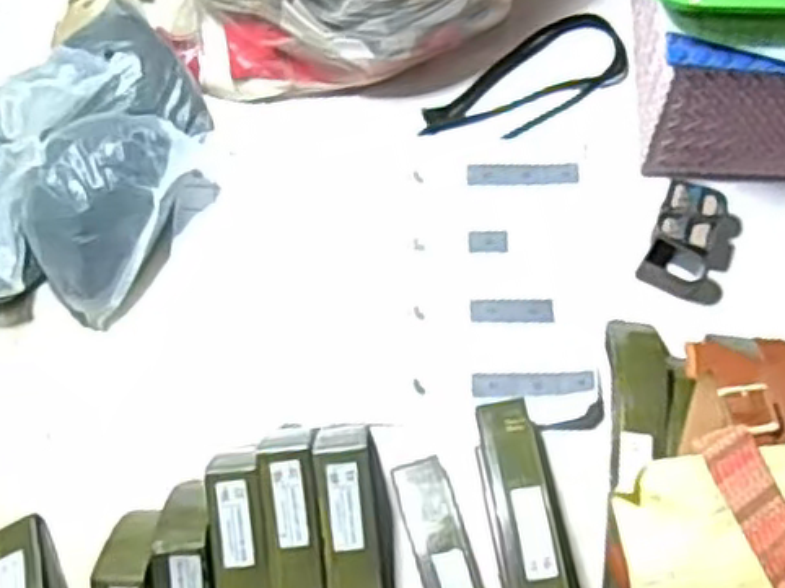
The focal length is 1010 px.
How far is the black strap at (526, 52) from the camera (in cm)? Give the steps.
Endpoints: (419, 135), (614, 28)
True size ≈ 16.2 cm
Size in the image = √((614 − 419)² + (135 − 28)²) = 222 px
Depth = focal length × true size / size in the image = 1010 × 16.2 / 222 = 73.7 cm
